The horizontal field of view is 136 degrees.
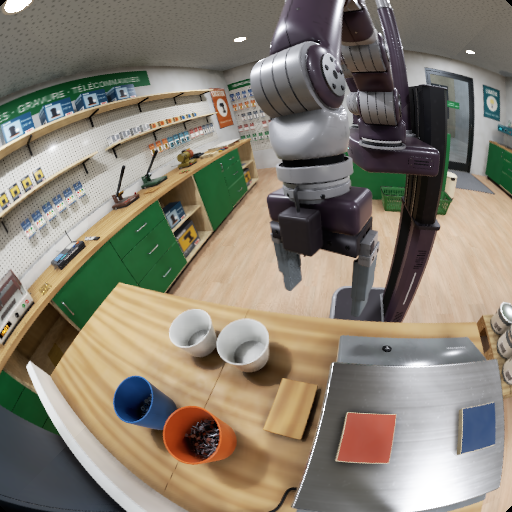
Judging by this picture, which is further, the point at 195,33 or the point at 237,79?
the point at 237,79

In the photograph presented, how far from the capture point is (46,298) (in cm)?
84.1

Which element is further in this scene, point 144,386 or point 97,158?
point 97,158

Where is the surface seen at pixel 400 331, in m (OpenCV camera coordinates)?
(0.317, 0.166, 0.380)

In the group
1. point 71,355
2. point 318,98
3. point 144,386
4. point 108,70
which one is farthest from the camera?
point 108,70

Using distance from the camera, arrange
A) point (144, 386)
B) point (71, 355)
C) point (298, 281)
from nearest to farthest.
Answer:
point (298, 281) < point (144, 386) < point (71, 355)

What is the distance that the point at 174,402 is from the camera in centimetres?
36.6

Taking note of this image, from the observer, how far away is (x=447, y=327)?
1.107 ft

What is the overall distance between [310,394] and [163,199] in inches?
106.02

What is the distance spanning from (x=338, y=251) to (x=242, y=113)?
487.5cm

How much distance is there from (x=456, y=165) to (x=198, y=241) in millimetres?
5309

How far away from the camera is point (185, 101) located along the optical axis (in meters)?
2.61

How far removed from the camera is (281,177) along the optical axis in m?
0.17

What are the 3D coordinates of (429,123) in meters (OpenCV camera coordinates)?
(0.504, -0.385, 0.396)

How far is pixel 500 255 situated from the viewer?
123.0cm

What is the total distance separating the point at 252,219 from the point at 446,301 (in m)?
2.37

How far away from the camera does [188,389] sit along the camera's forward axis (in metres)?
0.39

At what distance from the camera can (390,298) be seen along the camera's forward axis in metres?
0.93

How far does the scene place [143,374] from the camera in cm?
43.0

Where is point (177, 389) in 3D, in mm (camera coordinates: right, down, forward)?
(-173, 295, 391)

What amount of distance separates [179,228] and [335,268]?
161.8cm

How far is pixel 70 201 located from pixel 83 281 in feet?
2.75
